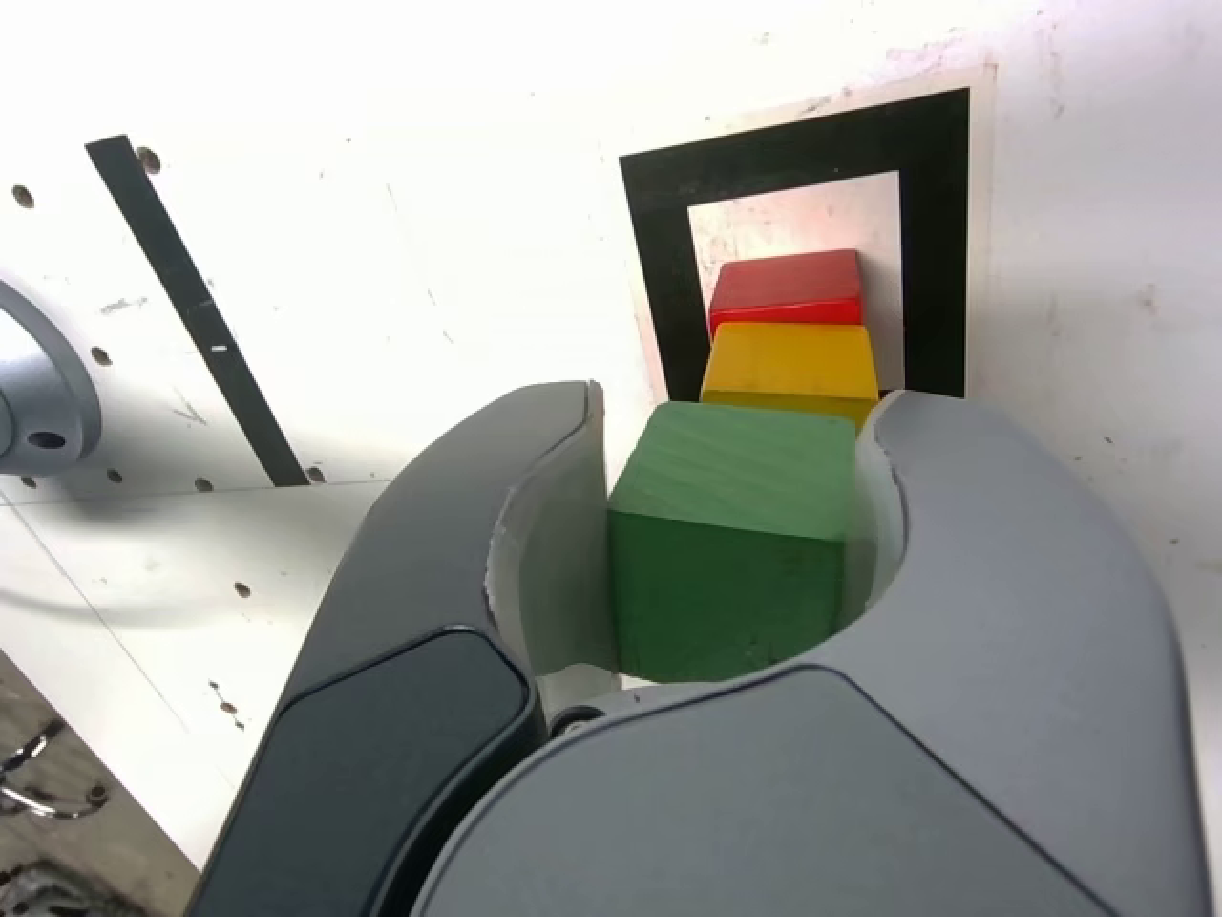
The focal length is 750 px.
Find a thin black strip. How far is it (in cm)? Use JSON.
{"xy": [111, 153], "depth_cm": 26.3}
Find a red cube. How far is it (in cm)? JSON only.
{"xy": [812, 287], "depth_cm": 20.6}
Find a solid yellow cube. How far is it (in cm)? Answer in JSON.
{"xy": [791, 367], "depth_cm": 17.9}
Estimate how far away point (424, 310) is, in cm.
27.0
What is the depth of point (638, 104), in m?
0.216
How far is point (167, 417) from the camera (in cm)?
32.9
